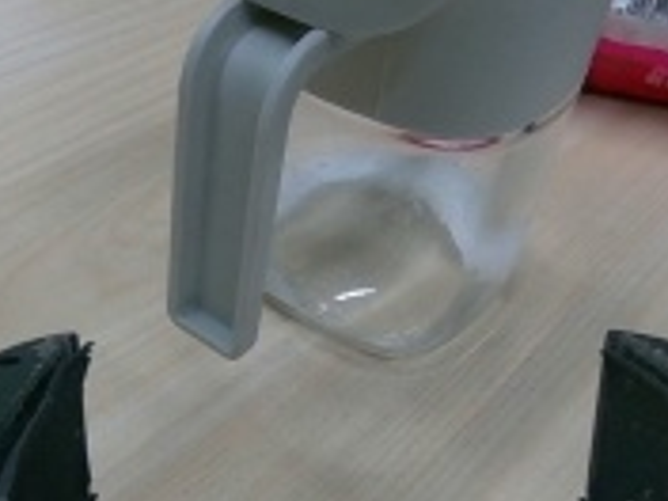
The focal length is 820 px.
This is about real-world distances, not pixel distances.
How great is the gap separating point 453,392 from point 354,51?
3.56 inches

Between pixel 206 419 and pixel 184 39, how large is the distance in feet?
0.66

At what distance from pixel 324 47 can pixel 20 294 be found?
11.6cm

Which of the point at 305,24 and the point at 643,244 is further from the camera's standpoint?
the point at 643,244

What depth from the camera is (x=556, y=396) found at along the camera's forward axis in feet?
0.69

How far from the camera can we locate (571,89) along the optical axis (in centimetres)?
18.5

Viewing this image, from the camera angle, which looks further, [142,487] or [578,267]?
[578,267]

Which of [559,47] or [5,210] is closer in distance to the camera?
[559,47]

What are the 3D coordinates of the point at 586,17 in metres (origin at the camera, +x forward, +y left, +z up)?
(0.172, -0.050, 0.046)

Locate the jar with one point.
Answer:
[404,229]

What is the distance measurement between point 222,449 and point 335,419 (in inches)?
1.14

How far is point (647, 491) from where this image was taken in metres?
0.09

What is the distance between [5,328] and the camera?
204 mm

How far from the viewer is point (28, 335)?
0.667 feet

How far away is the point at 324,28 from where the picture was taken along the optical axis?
0.15m

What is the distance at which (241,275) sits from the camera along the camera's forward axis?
16.3cm

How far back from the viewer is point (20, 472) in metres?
0.07

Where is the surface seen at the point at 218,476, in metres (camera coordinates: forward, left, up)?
(0.177, 0.026, -0.050)
